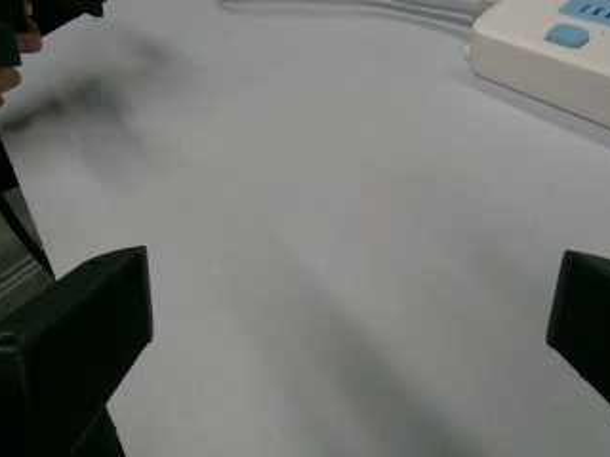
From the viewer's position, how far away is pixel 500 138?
216 millimetres

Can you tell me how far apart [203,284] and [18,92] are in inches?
13.38

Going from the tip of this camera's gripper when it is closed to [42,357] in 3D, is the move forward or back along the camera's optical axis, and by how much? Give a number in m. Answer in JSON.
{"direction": "back", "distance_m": 0.053}

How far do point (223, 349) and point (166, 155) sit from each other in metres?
0.154

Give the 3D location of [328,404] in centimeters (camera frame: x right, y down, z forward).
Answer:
(1.0, 7.0, 16.5)

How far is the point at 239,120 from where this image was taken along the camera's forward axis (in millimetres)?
287

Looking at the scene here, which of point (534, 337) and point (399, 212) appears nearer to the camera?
point (534, 337)

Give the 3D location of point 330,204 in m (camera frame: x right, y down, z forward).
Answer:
(0.014, -0.013, 0.223)

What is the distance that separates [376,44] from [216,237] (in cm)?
17.9

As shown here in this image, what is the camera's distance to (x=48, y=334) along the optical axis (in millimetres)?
61

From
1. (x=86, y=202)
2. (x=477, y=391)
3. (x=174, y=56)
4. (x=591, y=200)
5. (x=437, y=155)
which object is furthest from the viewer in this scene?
(x=174, y=56)

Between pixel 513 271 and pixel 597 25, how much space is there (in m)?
0.136

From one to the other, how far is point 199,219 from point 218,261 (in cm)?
3.5

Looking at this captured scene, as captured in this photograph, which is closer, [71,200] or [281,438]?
[281,438]

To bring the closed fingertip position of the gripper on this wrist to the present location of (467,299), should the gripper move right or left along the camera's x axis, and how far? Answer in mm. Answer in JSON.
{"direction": "right", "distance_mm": 59}

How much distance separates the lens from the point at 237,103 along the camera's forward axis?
0.976ft

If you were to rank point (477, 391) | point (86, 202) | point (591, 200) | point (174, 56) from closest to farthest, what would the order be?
point (477, 391), point (591, 200), point (86, 202), point (174, 56)

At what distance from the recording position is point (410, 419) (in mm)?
154

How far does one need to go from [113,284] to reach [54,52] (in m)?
0.471

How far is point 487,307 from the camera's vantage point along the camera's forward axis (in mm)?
169

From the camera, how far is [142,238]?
9.73 inches

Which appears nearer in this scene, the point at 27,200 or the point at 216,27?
the point at 27,200

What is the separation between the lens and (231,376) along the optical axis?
0.183m

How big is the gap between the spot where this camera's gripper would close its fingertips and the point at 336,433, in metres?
0.086

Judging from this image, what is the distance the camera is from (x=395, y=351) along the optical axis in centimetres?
17.0

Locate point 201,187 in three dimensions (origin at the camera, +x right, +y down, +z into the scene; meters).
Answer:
(-0.065, -0.026, 0.259)

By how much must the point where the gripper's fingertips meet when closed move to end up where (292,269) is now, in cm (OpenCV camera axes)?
(-1.5, 1.4, 9.4)
